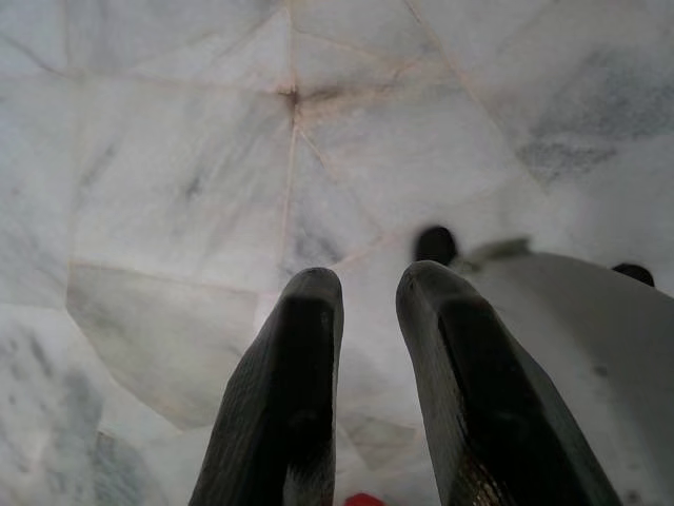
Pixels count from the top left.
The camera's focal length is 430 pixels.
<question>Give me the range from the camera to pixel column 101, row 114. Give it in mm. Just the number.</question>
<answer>738</answer>
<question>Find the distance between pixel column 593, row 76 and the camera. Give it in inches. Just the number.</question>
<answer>24.6</answer>
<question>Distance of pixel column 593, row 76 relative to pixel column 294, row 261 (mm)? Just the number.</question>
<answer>529</answer>
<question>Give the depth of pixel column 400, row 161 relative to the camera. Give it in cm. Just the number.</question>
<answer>66.6</answer>
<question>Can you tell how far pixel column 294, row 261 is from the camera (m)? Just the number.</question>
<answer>0.702</answer>
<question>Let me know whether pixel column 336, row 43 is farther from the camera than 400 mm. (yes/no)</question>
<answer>Yes</answer>
